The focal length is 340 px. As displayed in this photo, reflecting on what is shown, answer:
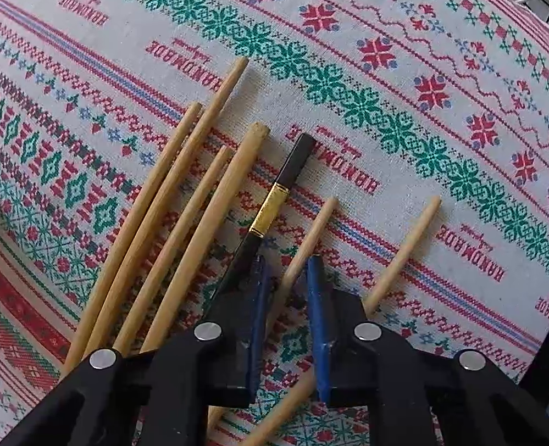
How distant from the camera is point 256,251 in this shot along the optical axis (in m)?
0.121

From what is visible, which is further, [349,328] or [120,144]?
[120,144]

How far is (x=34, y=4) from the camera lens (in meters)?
0.123

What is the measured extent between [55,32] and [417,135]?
0.180 m

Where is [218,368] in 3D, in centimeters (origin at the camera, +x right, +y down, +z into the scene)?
(-1.3, 3.5, 7.5)

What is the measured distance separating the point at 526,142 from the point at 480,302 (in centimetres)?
7.7

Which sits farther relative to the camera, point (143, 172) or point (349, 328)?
point (143, 172)

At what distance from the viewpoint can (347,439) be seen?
12.6 cm

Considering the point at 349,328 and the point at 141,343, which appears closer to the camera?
the point at 349,328

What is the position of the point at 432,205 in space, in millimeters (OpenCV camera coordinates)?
(62, -6, 123)

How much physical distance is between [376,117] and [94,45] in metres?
0.130

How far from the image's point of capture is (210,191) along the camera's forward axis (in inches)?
4.89

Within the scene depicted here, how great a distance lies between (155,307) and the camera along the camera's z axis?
125 millimetres

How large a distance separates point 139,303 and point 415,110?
133mm

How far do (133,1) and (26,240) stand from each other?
0.122 m

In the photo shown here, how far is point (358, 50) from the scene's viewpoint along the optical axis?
0.123 metres

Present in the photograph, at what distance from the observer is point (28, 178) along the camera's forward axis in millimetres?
124

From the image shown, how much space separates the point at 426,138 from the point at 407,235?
4.0 cm

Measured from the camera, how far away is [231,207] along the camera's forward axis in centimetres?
12.5

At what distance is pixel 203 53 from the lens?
0.406 feet

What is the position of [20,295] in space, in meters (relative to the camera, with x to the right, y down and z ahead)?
(-0.121, 0.038, 0.126)
